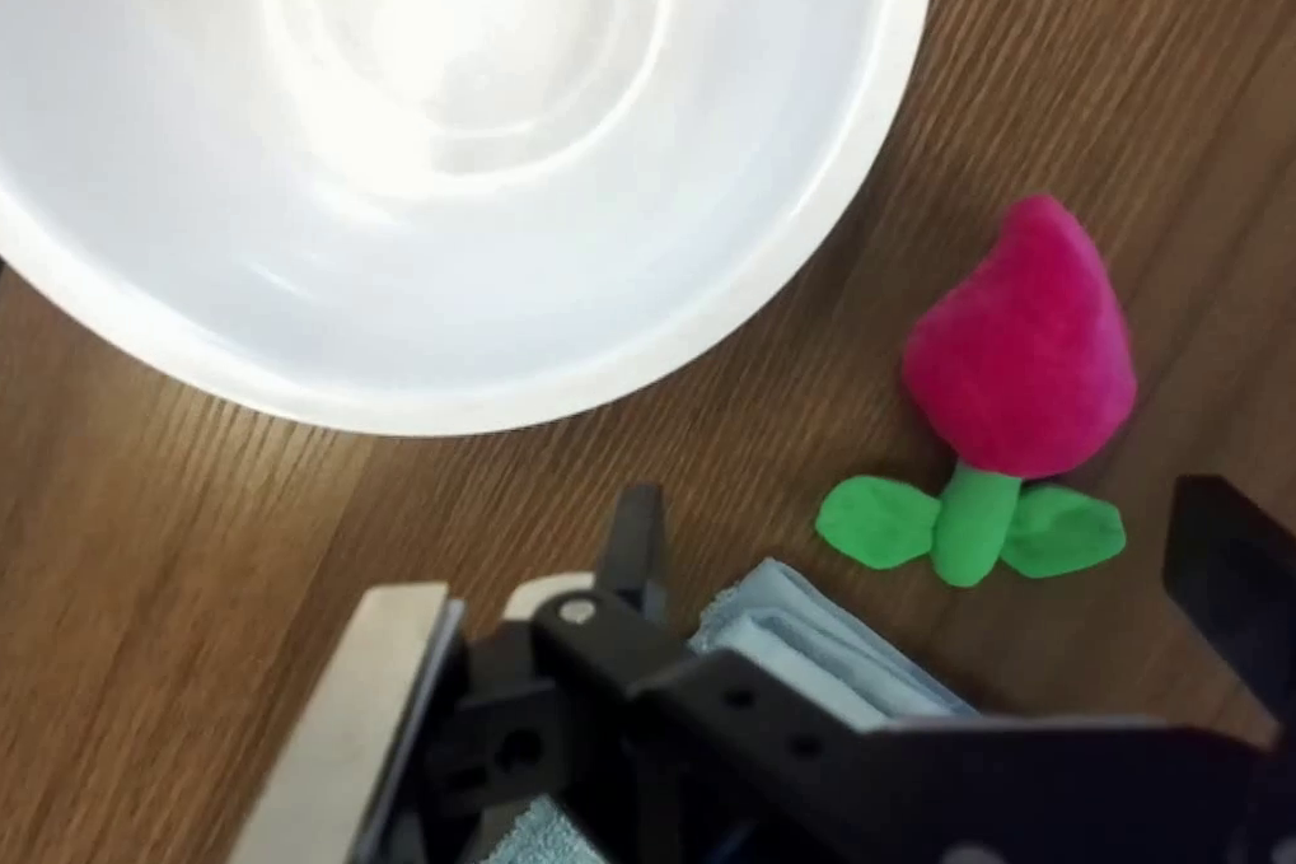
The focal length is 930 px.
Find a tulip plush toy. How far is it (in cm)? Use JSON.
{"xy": [1016, 365], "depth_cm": 24.2}
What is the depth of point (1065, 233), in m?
0.242
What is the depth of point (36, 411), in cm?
25.4
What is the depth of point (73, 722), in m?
0.276
